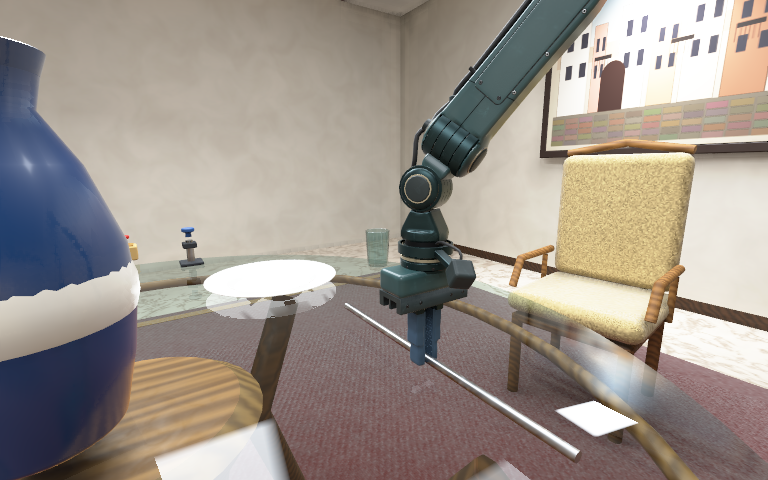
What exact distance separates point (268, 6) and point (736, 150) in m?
4.296

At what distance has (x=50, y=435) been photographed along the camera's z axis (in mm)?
319

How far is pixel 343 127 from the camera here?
15.183 ft

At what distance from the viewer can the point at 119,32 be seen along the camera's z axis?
3.266m

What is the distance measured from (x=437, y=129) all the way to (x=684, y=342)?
2553 mm

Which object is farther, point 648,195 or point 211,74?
point 211,74

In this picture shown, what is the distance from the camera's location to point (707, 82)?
229.0 centimetres

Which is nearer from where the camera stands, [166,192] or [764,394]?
[764,394]

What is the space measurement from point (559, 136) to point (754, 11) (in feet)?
4.210

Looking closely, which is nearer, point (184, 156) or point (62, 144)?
point (62, 144)

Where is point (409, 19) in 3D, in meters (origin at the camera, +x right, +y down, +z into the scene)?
(0.331, -2.859, 4.685)

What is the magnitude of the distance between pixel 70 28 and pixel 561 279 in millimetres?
4271

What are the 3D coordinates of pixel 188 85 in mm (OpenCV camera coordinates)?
(-1960, -1549, 3623)

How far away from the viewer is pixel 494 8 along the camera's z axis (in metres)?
3.618

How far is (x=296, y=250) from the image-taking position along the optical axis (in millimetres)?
4540

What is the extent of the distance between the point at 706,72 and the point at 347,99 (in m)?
3.484

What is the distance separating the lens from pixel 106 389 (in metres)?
0.353

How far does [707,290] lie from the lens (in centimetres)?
248.6

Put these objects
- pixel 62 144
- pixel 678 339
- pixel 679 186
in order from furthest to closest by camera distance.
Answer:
pixel 678 339 > pixel 679 186 > pixel 62 144

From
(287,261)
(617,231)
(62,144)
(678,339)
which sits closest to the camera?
(62,144)

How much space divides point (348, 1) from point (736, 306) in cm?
475.0

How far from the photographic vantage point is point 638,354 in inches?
77.69

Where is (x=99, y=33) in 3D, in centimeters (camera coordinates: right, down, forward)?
(-251.3, -182.4, 319.2)
